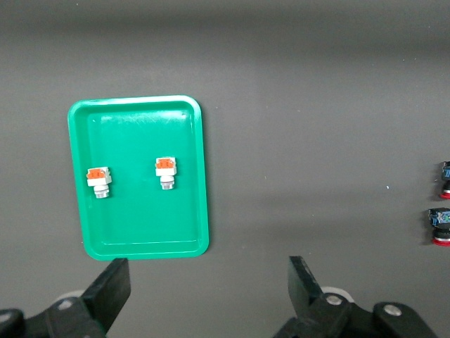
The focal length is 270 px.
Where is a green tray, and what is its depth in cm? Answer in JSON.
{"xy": [144, 221], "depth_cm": 59.0}
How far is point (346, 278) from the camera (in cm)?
60.9
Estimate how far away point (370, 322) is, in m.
0.10
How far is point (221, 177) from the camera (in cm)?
57.8
